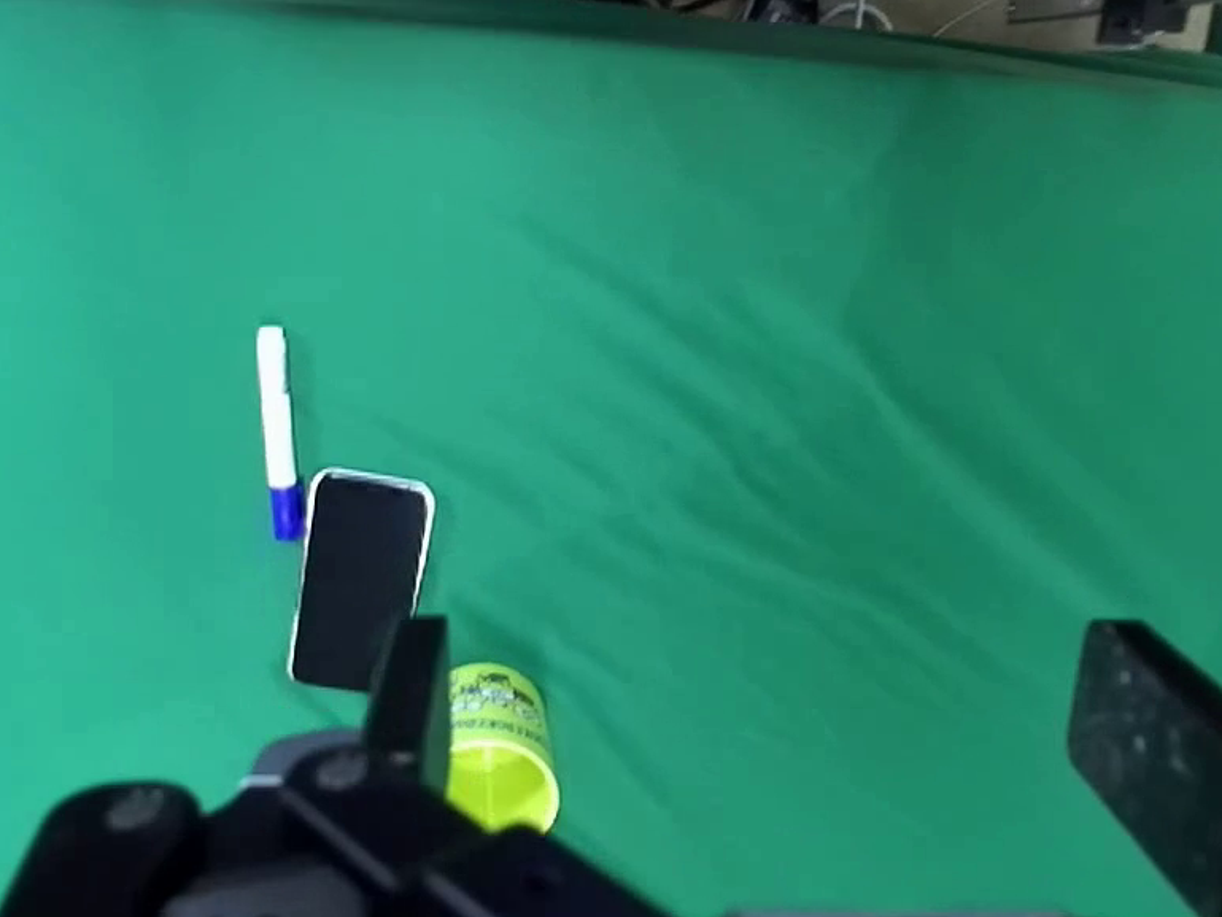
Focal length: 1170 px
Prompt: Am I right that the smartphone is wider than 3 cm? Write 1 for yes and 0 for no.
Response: 1

